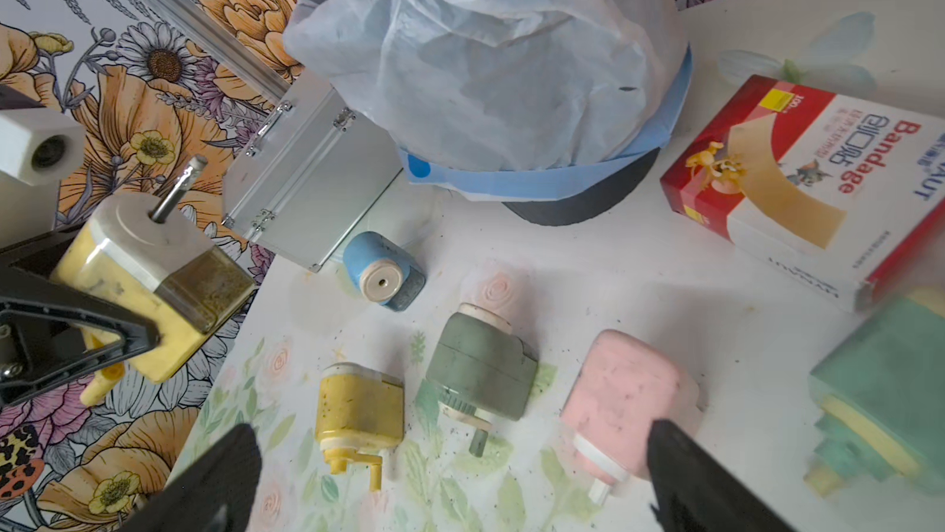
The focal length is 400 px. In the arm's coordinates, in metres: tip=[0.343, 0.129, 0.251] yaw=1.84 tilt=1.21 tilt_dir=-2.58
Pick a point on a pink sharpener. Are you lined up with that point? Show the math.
Pink sharpener: at (632, 389)
Going straight down, the gripper lands at: (686, 498)
Error right in the image ~ 0.003 m
Error up in the image ~ 0.044 m
Image right, in the arm's axes = (cos(yaw), sin(yaw)) = (cos(1.84), sin(1.84)) = (-0.266, 0.964)
Image up, in the arm's axes = (-sin(yaw), cos(yaw)) = (-0.964, -0.266)
Move = error right * image right + error up * image up = 0.003 * (-0.266, 0.964) + 0.044 * (-0.964, -0.266) = (-0.043, -0.009) m
Goal = tip + move = (0.343, 0.129) + (-0.043, -0.009) = (0.300, 0.120) m
Length of the move = sqrt((-0.043)**2 + (-0.009)**2) = 0.044 m
Lined up (within 0.02 m)? 0.044 >= 0.02, so no
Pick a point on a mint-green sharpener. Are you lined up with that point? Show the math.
Mint-green sharpener: at (482, 364)
Going straight down, the gripper lands at: (686, 498)
Error right in the image ~ -0.100 m
Error up in the image ~ 0.076 m
Image right, in the arm's axes = (cos(yaw), sin(yaw)) = (cos(1.84), sin(1.84)) = (-0.266, 0.964)
Image up, in the arm's axes = (-sin(yaw), cos(yaw)) = (-0.964, -0.266)
Move = error right * image right + error up * image up = -0.100 * (-0.266, 0.964) + 0.076 * (-0.964, -0.266) = (-0.047, -0.117) m
Goal = tip + move = (0.343, 0.129) + (-0.047, -0.117) = (0.296, 0.012) m
Length of the move = sqrt((-0.047)**2 + (-0.117)**2) = 0.126 m
Lined up (within 0.02 m)? 0.126 >= 0.02, so no
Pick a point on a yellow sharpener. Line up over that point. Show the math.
Yellow sharpener: at (361, 423)
Going straight down, the gripper lands at: (686, 498)
Error right in the image ~ -0.242 m
Error up in the image ~ 0.056 m
Image right, in the arm's axes = (cos(yaw), sin(yaw)) = (cos(1.84), sin(1.84)) = (-0.266, 0.964)
Image up, in the arm's axes = (-sin(yaw), cos(yaw)) = (-0.964, -0.266)
Move = error right * image right + error up * image up = -0.242 * (-0.266, 0.964) + 0.056 * (-0.964, -0.266) = (0.010, -0.248) m
Goal = tip + move = (0.343, 0.129) + (0.010, -0.248) = (0.353, -0.119) m
Length of the move = sqrt(0.010**2 + (-0.248)**2) = 0.248 m
Already lined up (within 0.02 m)? 0.248 >= 0.02, so no
